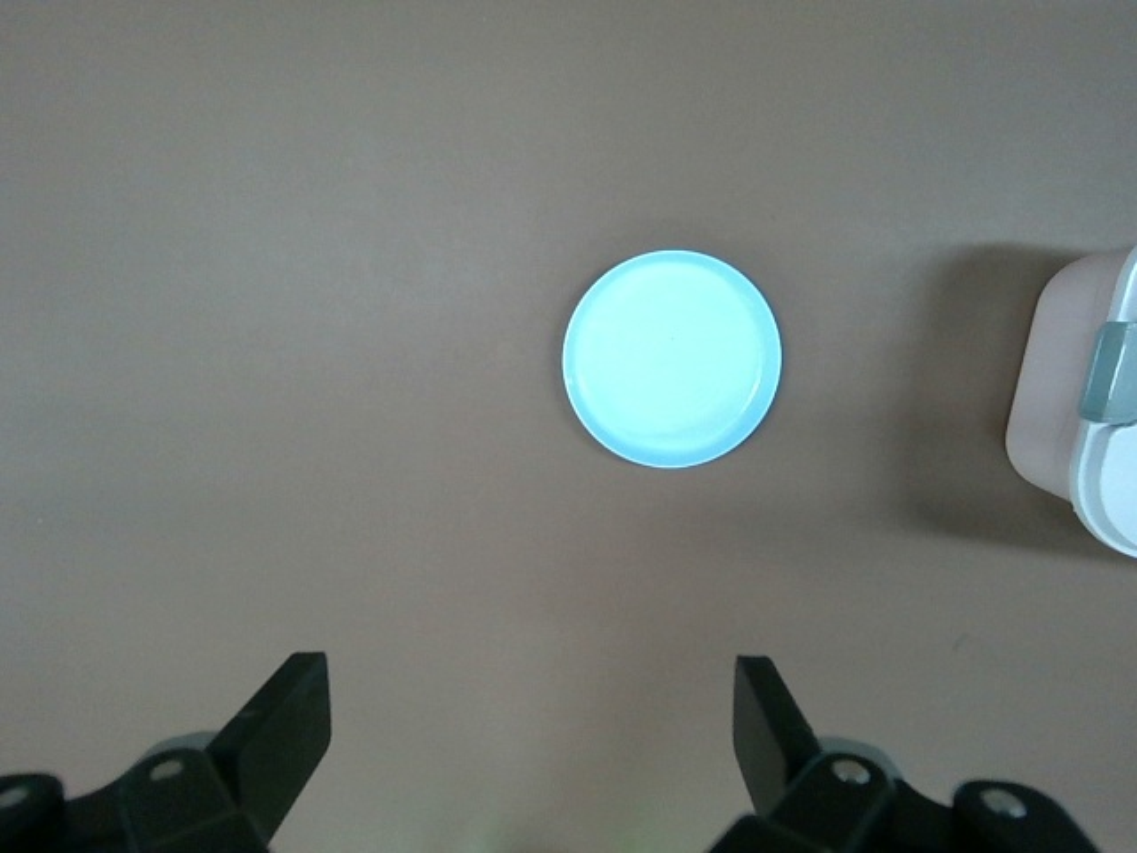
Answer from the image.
- width of the light blue plate: 18.6 cm
